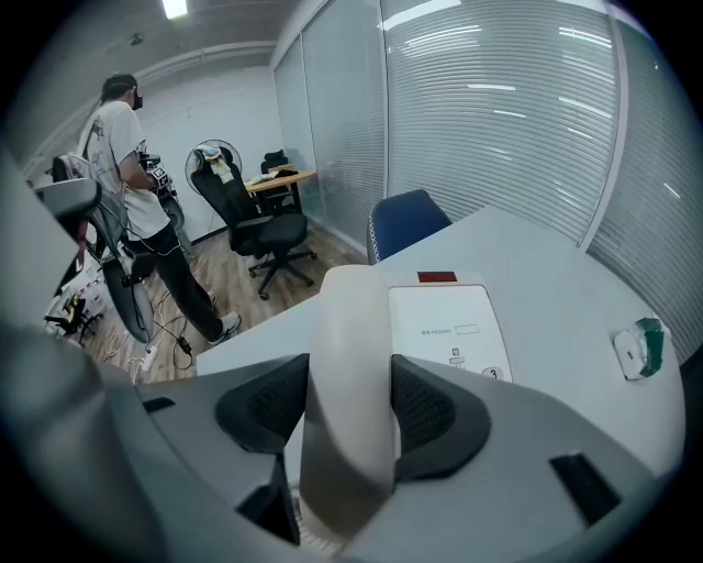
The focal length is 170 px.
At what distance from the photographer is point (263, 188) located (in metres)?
1.256

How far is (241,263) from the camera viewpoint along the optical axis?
5.887 ft

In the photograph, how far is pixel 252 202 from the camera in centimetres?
117.2

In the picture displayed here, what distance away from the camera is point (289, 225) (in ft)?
4.070

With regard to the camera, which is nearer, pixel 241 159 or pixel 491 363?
pixel 491 363

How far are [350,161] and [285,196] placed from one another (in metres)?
0.642

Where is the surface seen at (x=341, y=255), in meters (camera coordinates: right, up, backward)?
(-0.090, 0.236, -1.746)

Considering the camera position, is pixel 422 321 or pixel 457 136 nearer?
pixel 422 321

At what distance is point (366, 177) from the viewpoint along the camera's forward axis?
1.164 metres

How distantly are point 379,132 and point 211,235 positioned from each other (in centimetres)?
325.9

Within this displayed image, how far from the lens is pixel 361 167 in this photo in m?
1.148

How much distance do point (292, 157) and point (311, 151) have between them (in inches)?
30.23

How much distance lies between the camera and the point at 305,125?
146.8 centimetres

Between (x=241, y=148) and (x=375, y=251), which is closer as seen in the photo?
(x=375, y=251)

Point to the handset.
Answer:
[348, 374]

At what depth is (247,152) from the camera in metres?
2.171

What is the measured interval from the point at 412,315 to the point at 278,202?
5.432 feet

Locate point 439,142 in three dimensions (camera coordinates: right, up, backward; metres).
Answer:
(0.437, 0.656, -0.616)

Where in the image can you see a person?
(121, 164)
